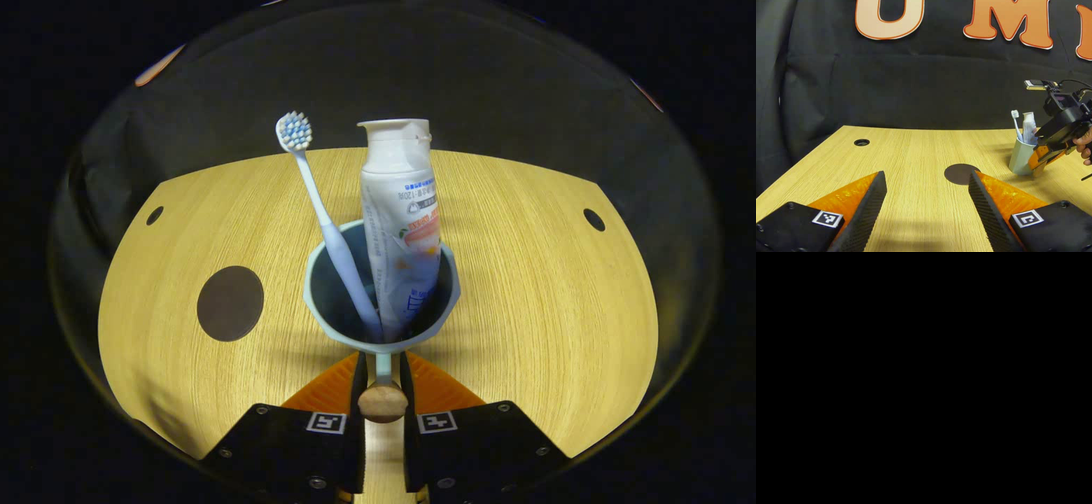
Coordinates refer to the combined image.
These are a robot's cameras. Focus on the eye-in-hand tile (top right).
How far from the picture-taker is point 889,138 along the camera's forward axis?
0.617m

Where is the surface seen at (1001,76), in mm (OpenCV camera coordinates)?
(297, -205, 578)

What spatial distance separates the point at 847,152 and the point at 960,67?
516 mm

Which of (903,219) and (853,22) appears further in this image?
(853,22)

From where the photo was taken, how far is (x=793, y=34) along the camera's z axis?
0.437 metres

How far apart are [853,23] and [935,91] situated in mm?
451

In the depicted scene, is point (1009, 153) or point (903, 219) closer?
point (903, 219)

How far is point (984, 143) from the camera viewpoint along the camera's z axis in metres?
0.585

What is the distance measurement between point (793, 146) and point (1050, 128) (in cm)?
87.8

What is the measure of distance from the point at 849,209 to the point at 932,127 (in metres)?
0.597

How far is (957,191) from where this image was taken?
0.369 metres

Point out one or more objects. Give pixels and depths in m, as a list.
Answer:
- coaster (961, 174): 0.433 m
- cup (1020, 156): 0.389 m

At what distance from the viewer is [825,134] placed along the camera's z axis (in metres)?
0.675

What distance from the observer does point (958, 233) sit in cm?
25.1

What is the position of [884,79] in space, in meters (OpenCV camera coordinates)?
(-0.148, -0.194, 0.599)

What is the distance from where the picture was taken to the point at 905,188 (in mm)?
378

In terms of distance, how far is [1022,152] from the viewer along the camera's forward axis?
0.382 metres
